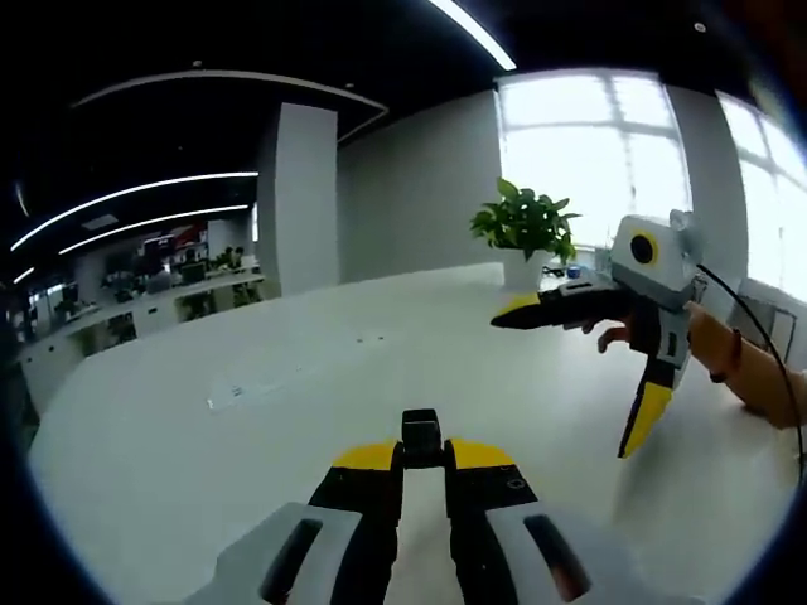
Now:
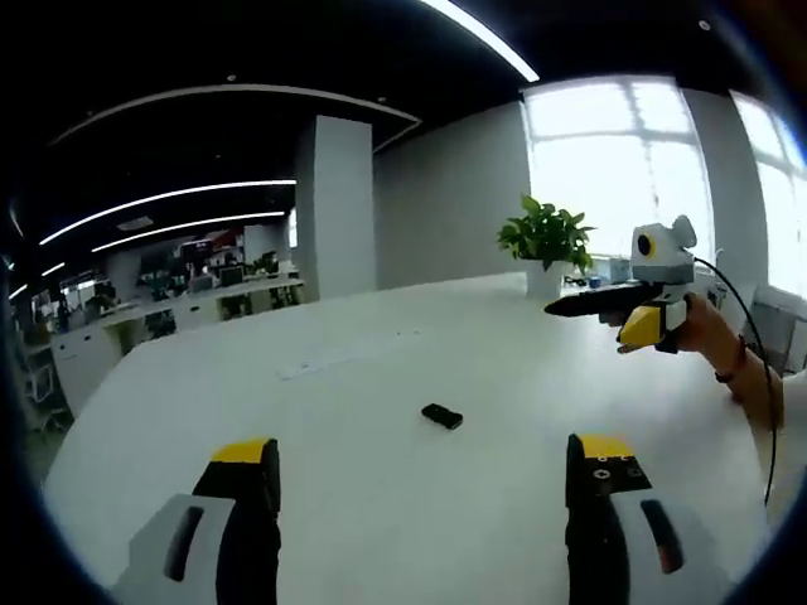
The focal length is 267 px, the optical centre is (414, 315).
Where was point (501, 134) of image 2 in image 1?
[472, 122]
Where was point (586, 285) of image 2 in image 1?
[565, 276]
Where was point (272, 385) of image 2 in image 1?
[201, 419]
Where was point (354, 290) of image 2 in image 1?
[318, 285]
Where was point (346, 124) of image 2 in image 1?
[311, 111]
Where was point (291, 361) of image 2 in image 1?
[228, 382]
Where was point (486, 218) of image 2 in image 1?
[456, 208]
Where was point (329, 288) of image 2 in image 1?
[291, 282]
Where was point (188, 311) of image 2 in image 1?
[146, 314]
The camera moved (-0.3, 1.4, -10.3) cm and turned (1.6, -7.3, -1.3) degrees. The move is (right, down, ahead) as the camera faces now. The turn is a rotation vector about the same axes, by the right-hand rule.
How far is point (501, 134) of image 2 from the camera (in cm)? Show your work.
Match in image 1: (472, 122)
Lens distortion: too large to triangulate
Depth ≈ 212.0 cm
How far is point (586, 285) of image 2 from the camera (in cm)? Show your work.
Match in image 1: (565, 276)
Lens distortion: too large to triangulate
Depth ≈ 109.9 cm
